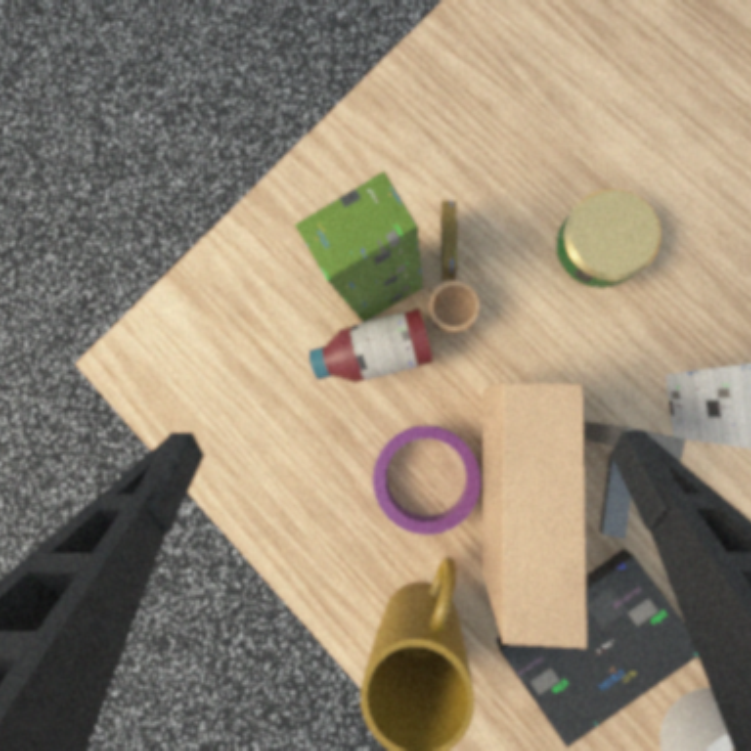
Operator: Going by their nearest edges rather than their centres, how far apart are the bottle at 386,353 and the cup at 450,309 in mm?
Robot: 8
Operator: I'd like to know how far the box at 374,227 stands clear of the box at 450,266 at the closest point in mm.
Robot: 20
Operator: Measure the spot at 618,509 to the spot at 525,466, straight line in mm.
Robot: 159
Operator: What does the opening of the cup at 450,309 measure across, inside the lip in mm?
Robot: 39
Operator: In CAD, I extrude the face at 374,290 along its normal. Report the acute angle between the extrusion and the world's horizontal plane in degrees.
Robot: 0
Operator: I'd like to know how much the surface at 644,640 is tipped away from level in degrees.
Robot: 0
